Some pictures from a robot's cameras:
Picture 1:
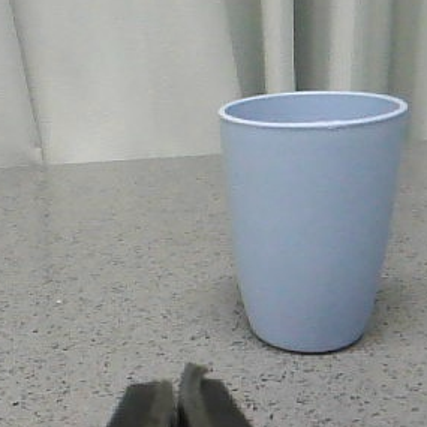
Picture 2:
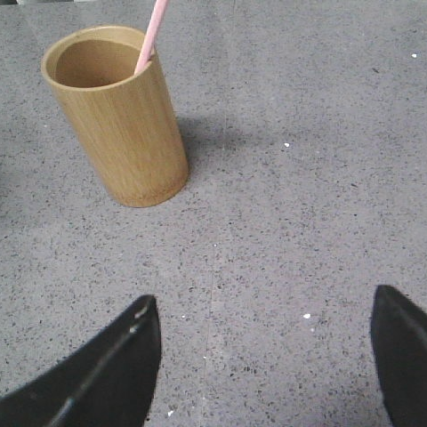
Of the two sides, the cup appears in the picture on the left.
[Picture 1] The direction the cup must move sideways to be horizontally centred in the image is left.
